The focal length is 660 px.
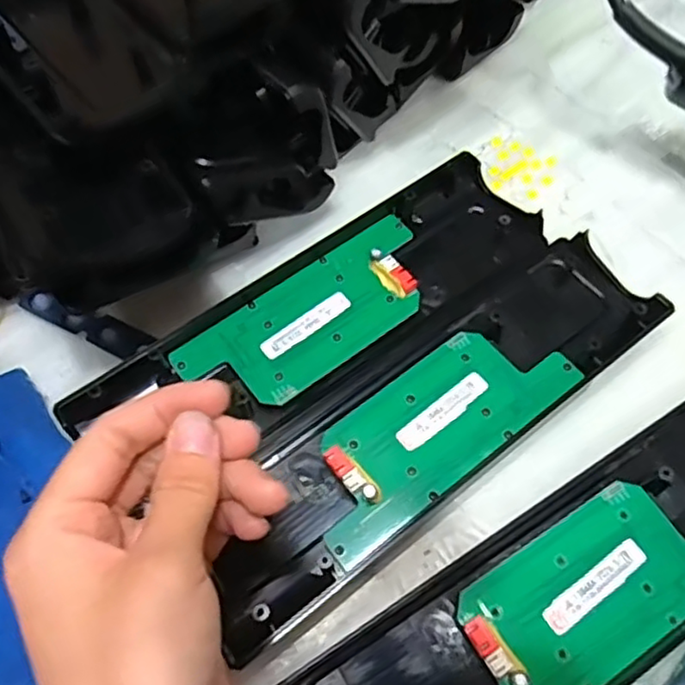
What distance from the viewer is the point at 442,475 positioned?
28.3 centimetres

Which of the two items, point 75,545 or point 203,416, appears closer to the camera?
point 75,545

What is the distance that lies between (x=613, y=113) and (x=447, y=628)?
1.023 ft

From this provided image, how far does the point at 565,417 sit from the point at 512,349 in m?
0.039

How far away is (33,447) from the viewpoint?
0.975ft

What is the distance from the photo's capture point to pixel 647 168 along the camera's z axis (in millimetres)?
376

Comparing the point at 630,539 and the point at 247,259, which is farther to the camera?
the point at 247,259

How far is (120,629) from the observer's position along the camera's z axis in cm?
17.3

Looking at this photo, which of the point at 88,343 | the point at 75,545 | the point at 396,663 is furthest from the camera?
the point at 88,343

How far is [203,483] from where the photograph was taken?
209 millimetres

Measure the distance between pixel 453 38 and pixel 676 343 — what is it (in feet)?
0.724

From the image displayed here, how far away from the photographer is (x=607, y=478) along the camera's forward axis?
286 millimetres

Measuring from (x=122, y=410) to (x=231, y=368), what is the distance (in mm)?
96

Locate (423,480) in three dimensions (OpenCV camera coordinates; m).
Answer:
(0.035, 0.059, 0.282)

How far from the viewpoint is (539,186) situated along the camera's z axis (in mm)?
370

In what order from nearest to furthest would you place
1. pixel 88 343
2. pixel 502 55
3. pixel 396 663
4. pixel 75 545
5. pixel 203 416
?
pixel 75 545 → pixel 203 416 → pixel 396 663 → pixel 88 343 → pixel 502 55

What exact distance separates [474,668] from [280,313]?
6.93 inches

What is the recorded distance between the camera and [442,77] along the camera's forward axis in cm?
41.4

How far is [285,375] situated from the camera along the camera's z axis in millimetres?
307

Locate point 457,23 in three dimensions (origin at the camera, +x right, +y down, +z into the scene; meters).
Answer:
(0.068, -0.189, 0.390)

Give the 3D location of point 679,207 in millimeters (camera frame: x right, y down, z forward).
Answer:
(185, -74, 362)

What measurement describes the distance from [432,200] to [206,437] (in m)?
0.203

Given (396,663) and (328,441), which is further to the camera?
(328,441)
